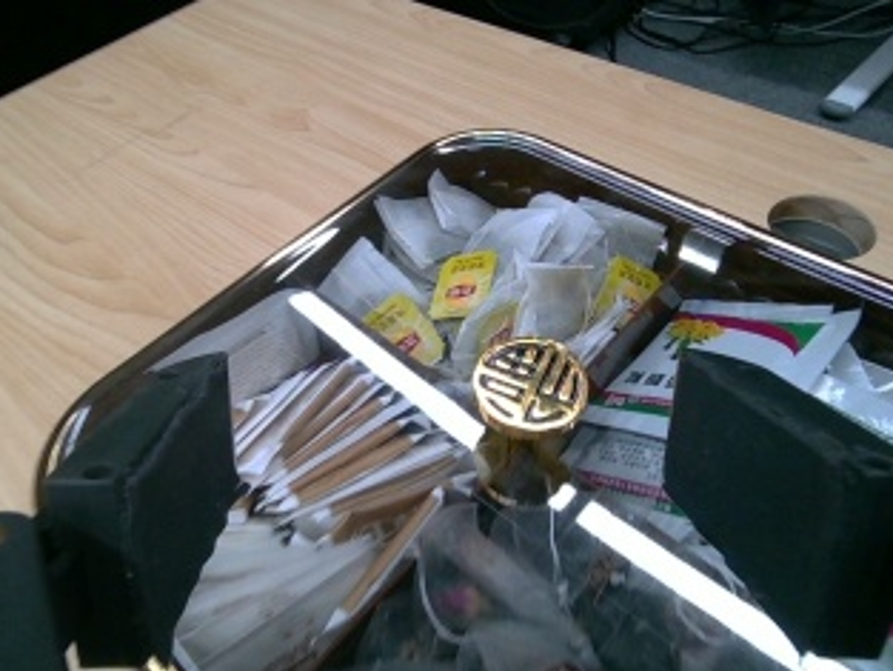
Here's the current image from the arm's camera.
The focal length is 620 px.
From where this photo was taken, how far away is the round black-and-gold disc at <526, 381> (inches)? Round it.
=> approximately 7 in
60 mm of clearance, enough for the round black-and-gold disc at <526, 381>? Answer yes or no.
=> yes
